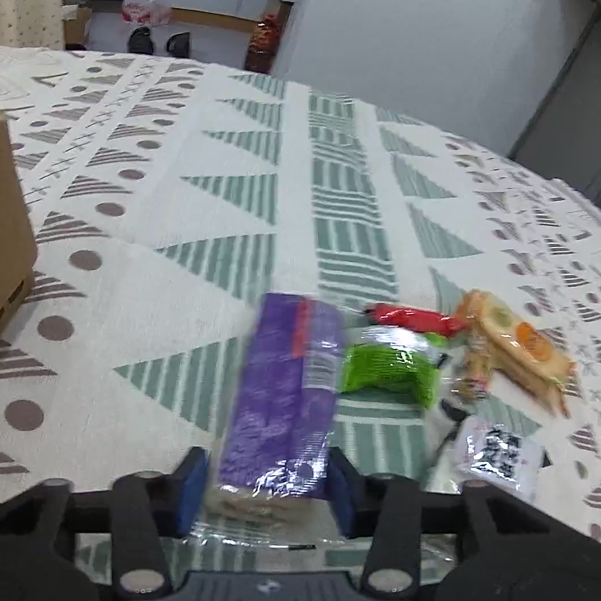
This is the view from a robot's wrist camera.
Which of the orange rice cracker pack located at x=523, y=346 or the long purple snack pack located at x=281, y=397 could the wrist camera touch with a longer straight move? -> the orange rice cracker pack
Using clock directions with 12 straight ahead, is the red packet located at x=409, y=317 nearer 9 o'clock or 3 o'clock for someone behind the camera facing the same way? -> 3 o'clock
Cutting the photo along a vertical line between the long purple snack pack located at x=281, y=397 and the green packet located at x=389, y=369, which half, right or left, would the green packet located at x=389, y=369 end up in? -> right
In a pixel editor, which arrow, right or left, would you hold to drag a marker placed on the red packet located at x=409, y=317 over to the long purple snack pack located at x=281, y=397? -> left
If this photo were mirrored left-to-right, would the orange rice cracker pack located at x=523, y=346 then appear to the right of the green packet located at x=389, y=369? -> no
